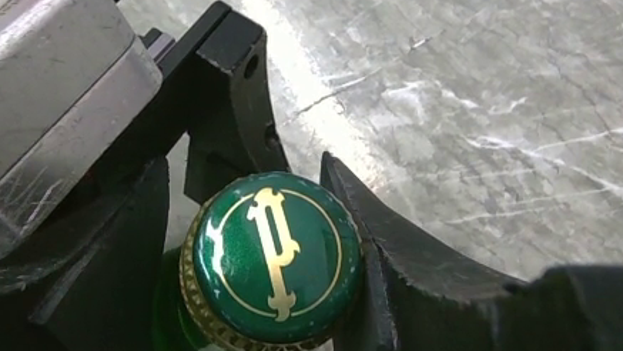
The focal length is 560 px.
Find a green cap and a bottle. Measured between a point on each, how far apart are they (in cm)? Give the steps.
Green cap: at (271, 253), depth ≈ 10.0 cm
Bottle: at (258, 286), depth ≈ 9.8 cm
Difference across the image ≈ 0.6 cm
Depth difference = 10.0 − 9.8 = 0.2 cm
Total distance = √(difference across the image² + depth difference²) = √(0.6² + 0.2²) = 0.6 cm
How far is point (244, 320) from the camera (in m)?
0.097
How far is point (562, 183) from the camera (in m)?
0.266
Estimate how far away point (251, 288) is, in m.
0.098
